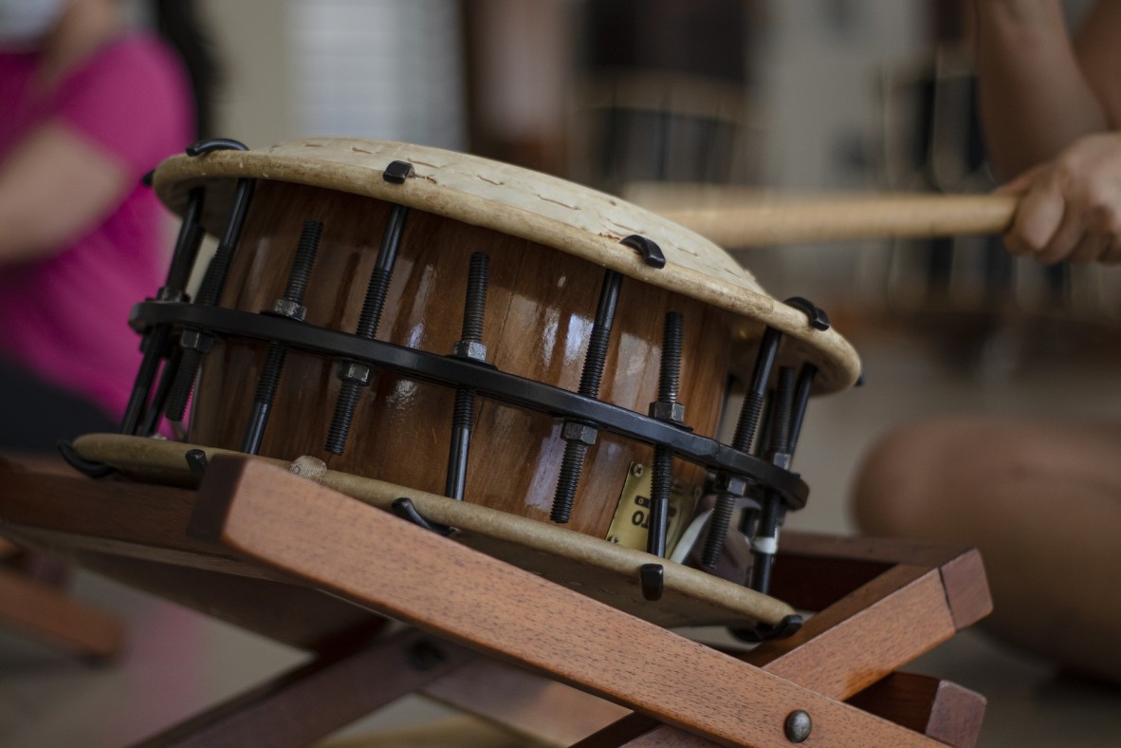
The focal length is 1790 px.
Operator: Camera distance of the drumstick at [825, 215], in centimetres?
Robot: The depth is 108.2 centimetres.
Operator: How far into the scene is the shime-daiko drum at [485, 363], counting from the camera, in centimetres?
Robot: I'd say 80.0 centimetres.
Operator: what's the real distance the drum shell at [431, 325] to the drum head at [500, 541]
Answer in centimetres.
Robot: Estimated: 10.3 centimetres.
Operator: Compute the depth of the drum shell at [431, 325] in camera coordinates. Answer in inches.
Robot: It's roughly 32.1 inches from the lens.
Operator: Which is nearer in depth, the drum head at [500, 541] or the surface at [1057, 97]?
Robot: It looks like the drum head at [500, 541] is nearer.
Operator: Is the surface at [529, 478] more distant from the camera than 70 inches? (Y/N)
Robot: N
